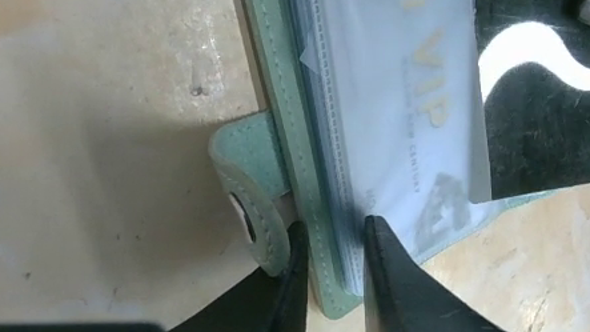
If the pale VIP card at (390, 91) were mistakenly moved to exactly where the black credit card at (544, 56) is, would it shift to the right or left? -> right
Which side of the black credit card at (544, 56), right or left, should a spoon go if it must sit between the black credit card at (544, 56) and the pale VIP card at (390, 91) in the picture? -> left
